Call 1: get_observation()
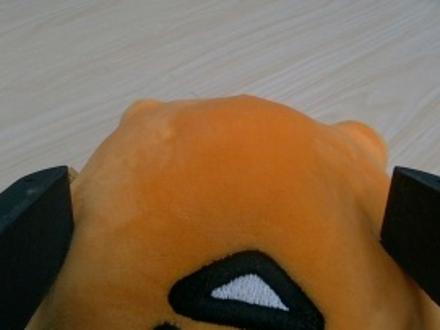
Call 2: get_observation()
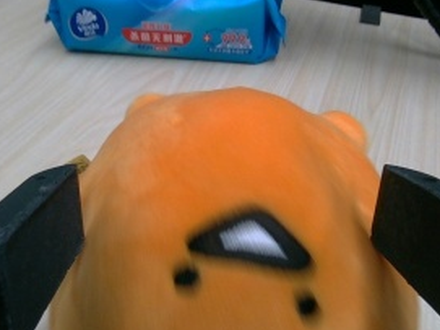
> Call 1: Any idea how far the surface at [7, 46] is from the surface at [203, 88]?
0.177 metres
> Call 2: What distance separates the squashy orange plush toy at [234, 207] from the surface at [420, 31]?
0.402 metres
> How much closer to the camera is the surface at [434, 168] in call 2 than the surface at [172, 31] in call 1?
0.070 metres
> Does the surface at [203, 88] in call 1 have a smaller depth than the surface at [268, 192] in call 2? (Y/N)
N
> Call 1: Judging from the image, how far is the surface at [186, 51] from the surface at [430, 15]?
0.249 metres
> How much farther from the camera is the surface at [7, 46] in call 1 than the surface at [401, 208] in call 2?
0.206 metres
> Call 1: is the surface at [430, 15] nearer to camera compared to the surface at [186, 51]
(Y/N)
N
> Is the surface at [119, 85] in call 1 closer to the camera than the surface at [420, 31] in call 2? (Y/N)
Y
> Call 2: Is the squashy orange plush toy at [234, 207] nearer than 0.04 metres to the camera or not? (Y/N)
N
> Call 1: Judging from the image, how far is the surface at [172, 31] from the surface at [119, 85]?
0.086 metres
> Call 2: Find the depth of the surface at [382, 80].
0.317 metres
